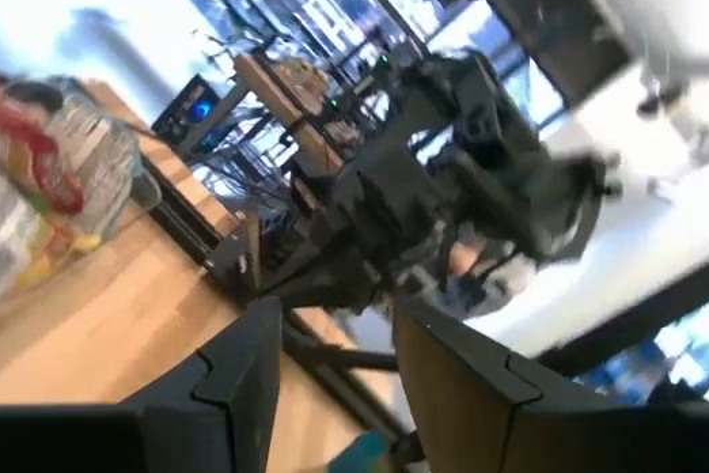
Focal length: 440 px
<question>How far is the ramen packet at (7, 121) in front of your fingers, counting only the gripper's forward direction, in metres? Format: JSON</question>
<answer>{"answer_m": 0.21}</answer>
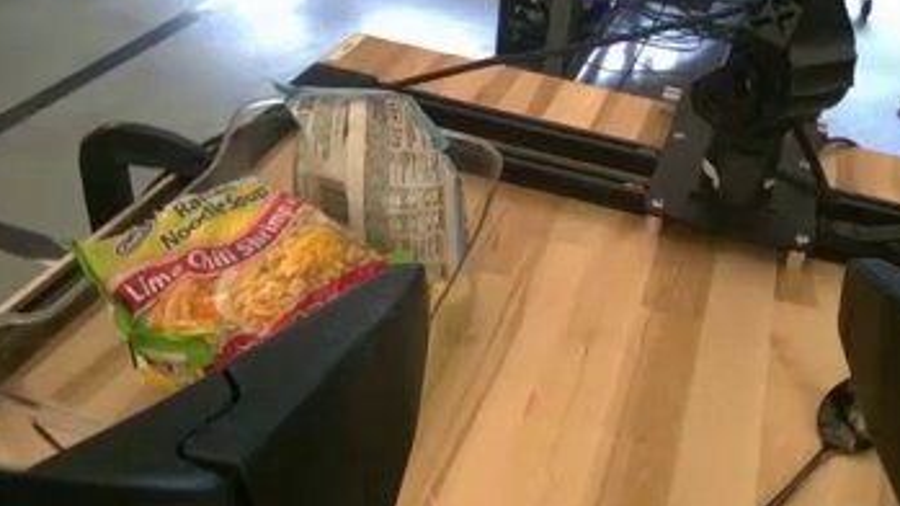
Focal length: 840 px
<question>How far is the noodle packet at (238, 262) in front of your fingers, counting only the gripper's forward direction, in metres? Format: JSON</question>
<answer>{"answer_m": 0.28}</answer>
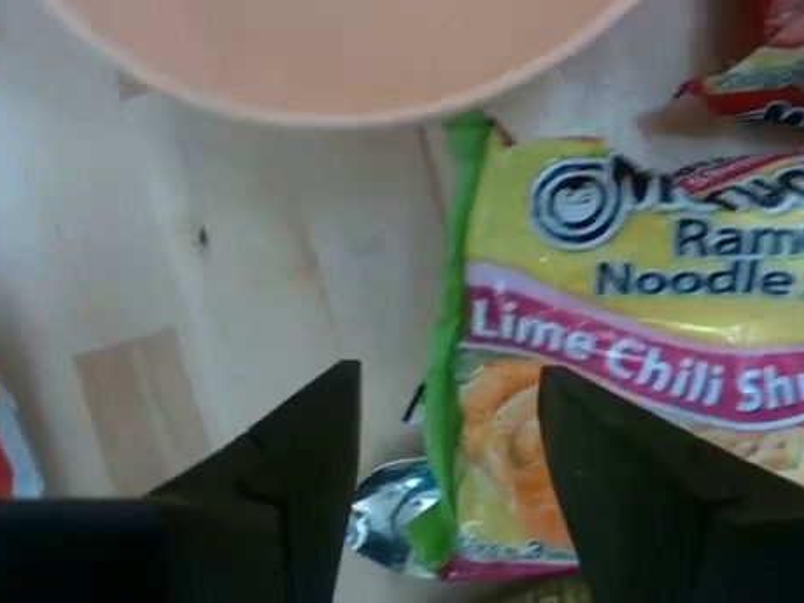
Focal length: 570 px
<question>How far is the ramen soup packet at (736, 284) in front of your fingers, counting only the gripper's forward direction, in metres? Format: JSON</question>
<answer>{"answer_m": 0.02}</answer>
